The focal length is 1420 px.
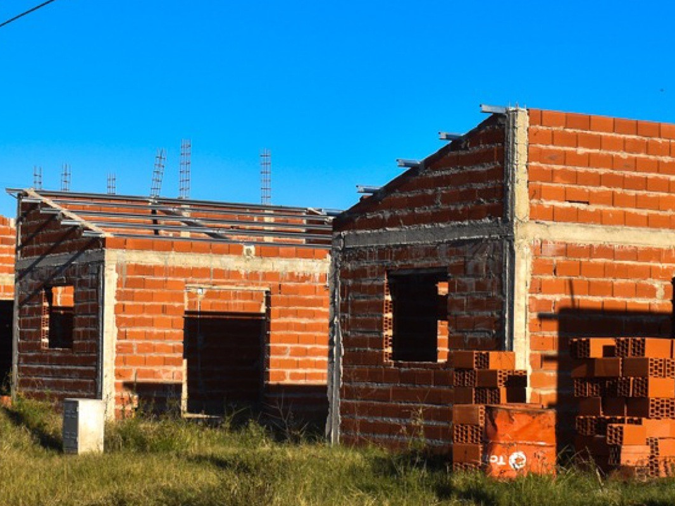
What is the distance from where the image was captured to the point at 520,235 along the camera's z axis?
1368cm

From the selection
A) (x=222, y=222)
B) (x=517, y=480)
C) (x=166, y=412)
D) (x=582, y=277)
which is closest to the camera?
(x=517, y=480)

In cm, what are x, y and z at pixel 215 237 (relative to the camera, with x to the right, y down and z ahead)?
(-179, -23, 2068)

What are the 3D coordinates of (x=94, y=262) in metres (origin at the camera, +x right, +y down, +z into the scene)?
(-3.36, 0.13, 19.45)

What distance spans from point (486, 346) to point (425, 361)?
1.74 metres

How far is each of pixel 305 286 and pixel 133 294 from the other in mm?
2662

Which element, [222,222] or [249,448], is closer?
[249,448]

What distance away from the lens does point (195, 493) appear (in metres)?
11.5

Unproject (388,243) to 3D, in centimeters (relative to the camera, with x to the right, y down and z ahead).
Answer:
(55, -10, 1544)

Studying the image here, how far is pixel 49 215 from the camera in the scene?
20.9 m

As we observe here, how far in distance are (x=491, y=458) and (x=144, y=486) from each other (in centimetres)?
306

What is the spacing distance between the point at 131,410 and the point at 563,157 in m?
7.89

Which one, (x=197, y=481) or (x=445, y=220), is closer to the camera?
(x=197, y=481)

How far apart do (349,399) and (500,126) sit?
12.2ft

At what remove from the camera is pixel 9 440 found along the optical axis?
16.3 meters

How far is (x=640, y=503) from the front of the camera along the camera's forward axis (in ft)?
35.9

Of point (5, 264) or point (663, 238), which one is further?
point (5, 264)

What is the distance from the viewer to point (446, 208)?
1469 centimetres

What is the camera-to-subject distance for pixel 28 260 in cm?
2148

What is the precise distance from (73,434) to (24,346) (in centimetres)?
664

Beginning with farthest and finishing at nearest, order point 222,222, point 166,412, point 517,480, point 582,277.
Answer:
point 222,222
point 166,412
point 582,277
point 517,480

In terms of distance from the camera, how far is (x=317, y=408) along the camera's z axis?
20369mm

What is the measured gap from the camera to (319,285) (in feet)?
68.0
